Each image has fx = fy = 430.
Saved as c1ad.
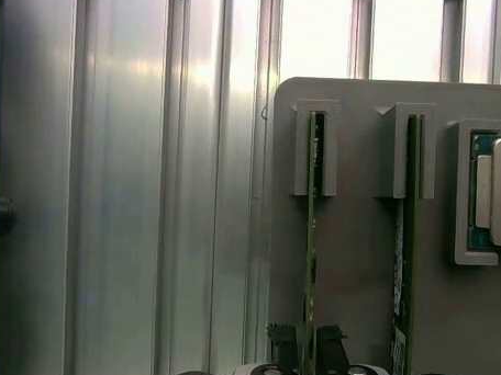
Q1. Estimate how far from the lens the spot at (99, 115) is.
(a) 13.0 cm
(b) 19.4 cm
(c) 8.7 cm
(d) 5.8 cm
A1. b

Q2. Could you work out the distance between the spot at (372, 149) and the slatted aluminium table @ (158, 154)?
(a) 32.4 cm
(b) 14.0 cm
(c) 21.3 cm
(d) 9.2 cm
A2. d

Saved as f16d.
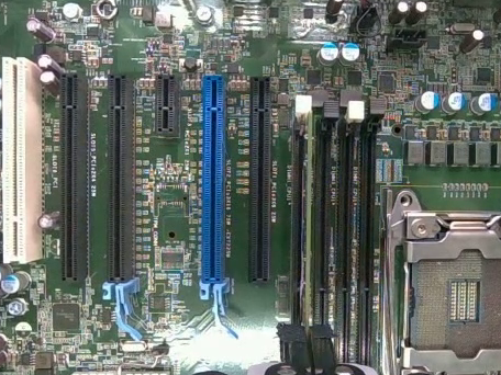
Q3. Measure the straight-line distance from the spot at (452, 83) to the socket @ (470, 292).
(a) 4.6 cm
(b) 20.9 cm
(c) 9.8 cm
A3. c

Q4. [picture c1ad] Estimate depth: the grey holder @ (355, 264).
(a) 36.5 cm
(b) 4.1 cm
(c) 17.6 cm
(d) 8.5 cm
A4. c

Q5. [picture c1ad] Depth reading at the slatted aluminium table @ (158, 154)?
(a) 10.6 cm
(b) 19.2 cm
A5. b

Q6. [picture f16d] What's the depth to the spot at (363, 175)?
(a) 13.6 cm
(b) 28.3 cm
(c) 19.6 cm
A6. c

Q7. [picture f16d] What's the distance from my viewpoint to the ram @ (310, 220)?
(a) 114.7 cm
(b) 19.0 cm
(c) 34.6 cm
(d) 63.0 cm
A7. b

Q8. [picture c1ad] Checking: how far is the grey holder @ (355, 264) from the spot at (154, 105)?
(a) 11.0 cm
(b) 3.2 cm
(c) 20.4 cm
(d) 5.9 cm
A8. a

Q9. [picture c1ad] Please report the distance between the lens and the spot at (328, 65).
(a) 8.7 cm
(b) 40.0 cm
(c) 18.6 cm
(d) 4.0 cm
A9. c

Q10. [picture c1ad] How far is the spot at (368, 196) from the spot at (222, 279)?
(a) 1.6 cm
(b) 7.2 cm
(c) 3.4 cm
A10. b

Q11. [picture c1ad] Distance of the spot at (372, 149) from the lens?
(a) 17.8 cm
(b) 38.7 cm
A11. a

